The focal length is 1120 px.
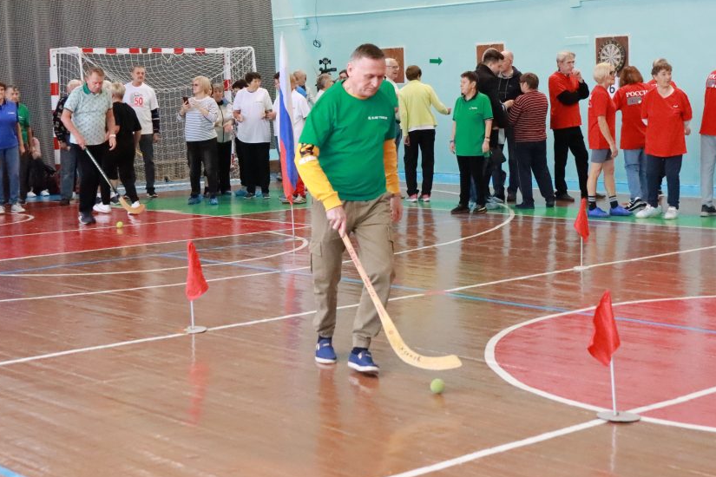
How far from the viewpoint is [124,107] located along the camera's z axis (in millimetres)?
14989

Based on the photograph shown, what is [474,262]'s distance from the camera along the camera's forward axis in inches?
396

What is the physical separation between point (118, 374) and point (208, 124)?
33.9 ft

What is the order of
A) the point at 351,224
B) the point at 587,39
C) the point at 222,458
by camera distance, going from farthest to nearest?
the point at 587,39, the point at 351,224, the point at 222,458

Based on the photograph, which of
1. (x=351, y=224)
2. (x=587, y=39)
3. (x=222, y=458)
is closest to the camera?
(x=222, y=458)

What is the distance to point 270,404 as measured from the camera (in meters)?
5.58

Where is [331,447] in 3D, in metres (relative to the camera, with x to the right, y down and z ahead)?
(-0.11, 0.90, 4.85)

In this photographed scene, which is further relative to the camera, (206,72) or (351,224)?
(206,72)

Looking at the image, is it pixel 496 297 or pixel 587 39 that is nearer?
pixel 496 297

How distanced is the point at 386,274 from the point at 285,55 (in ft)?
19.2

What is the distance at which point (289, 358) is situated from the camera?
21.5 ft

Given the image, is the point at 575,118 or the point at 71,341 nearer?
the point at 71,341

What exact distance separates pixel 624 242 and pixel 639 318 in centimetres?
376

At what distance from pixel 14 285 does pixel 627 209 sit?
7513mm

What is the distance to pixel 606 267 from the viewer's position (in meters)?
9.54

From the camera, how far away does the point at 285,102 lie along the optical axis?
1157cm

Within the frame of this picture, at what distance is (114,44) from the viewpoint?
19.0 meters

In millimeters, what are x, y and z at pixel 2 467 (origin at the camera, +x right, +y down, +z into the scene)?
(-1484, 957, 4661)

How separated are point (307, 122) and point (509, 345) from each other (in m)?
1.87

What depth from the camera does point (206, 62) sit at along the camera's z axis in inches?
796

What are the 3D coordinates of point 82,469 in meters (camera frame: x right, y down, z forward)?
(-1.14, 0.95, 4.62)

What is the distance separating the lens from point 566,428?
5.01 meters

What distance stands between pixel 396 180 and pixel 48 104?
12.9 m
